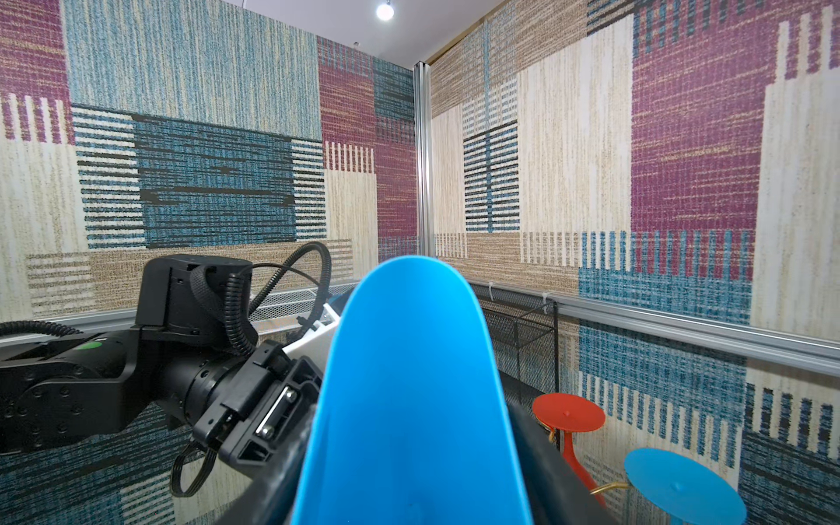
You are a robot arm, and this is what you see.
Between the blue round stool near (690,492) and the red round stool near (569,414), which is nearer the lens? The blue round stool
